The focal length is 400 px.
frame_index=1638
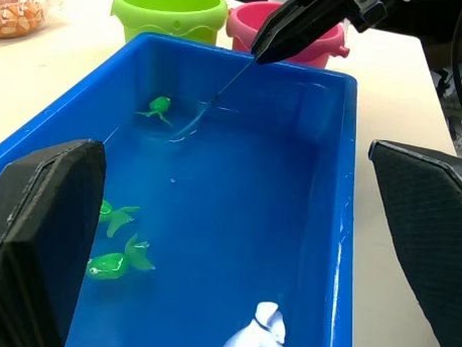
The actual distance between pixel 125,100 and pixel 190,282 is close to 17.4 cm.
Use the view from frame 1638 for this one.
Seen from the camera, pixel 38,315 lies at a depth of 6.3 cm.
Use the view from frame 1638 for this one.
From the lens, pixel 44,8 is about 51.7 cm away.
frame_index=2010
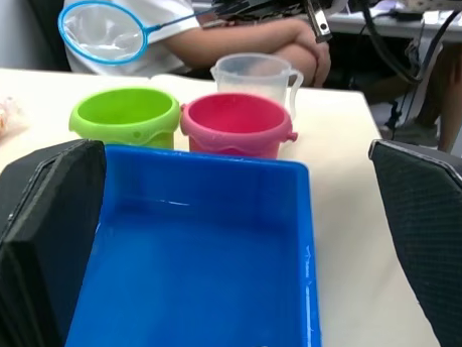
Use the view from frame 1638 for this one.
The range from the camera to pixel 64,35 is 52.0 cm.
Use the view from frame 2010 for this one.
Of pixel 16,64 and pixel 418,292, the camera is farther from pixel 16,64.
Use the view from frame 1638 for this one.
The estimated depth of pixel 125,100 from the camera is 32.7 cm.
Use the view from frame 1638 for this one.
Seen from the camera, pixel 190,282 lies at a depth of 22.2 cm.
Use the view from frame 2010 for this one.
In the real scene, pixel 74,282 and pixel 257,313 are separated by 23.2 cm, point to point.
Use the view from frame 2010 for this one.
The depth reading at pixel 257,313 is 28.4 cm.
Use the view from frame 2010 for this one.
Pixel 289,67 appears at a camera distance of 38.7 cm.
